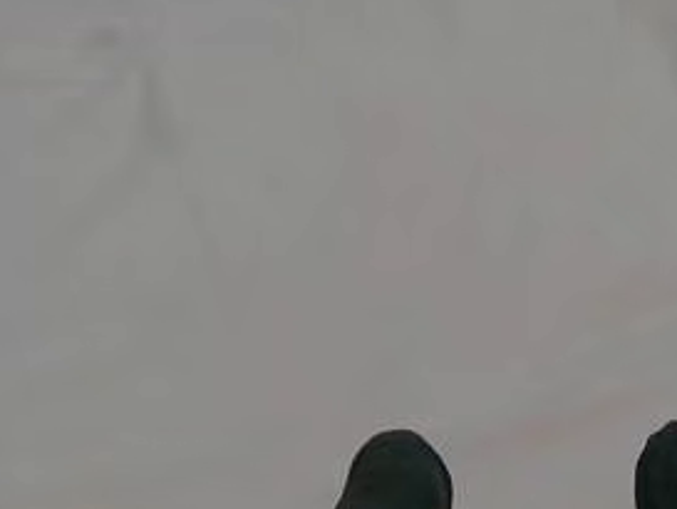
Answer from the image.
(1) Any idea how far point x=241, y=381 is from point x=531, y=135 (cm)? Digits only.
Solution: 20.0
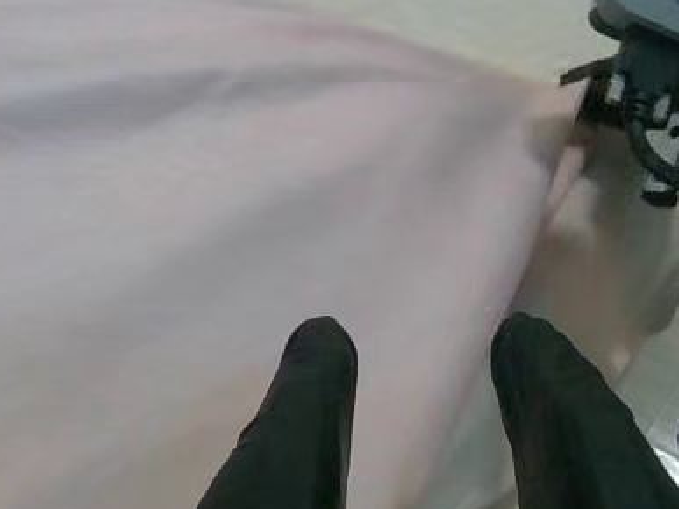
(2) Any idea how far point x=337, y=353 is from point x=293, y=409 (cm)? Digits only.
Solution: 1.8
